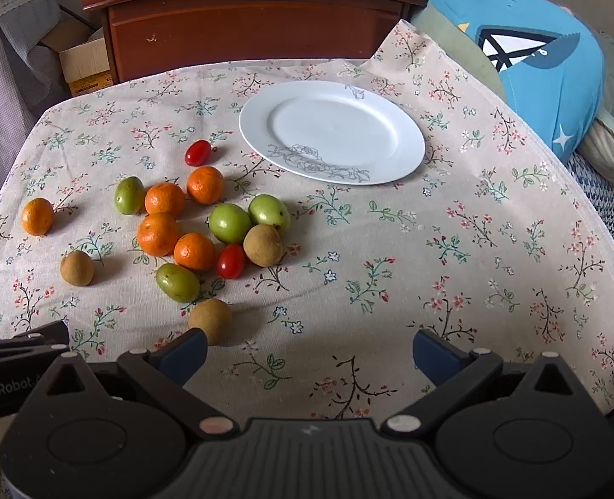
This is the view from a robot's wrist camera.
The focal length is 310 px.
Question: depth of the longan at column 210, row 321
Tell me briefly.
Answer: I'd say 0.179 m.

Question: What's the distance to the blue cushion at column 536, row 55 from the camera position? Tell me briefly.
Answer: About 0.216 m.

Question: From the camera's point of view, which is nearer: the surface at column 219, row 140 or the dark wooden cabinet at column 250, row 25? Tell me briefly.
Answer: I'd say the surface at column 219, row 140.

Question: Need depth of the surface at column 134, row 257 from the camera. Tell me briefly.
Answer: About 0.224 m.

